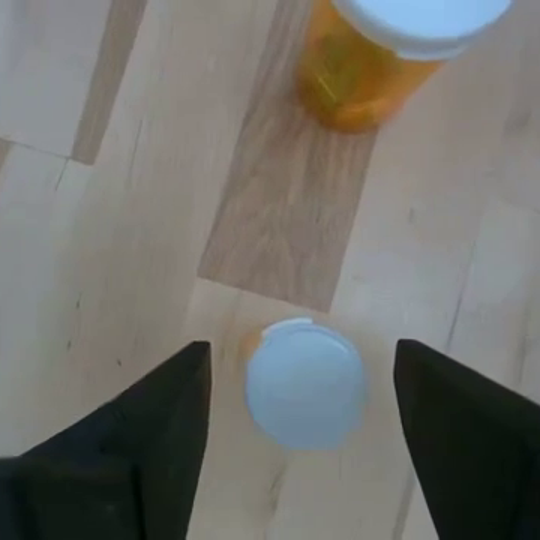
Laying a cloth over one half of the frame, right or left, which half leaves the yellow-pill bottle seen at (380,42) uncovered? -> left
Turned upside down by a half turn, would the image show the yellow-pill bottle seen at (380,42) in its left half? -> yes
